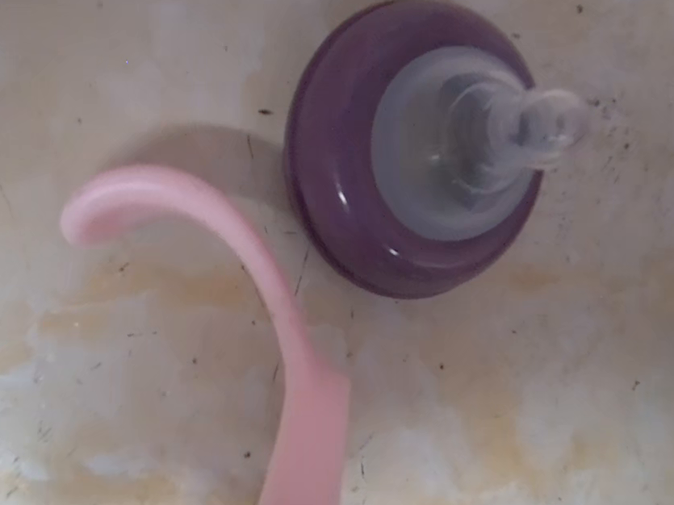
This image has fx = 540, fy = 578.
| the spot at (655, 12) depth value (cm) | 18.4 |
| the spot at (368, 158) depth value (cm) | 12.4 |
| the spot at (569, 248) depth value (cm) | 17.7 |
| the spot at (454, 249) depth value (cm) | 13.4 |
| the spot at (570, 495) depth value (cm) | 18.3 |
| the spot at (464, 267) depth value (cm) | 13.9 |
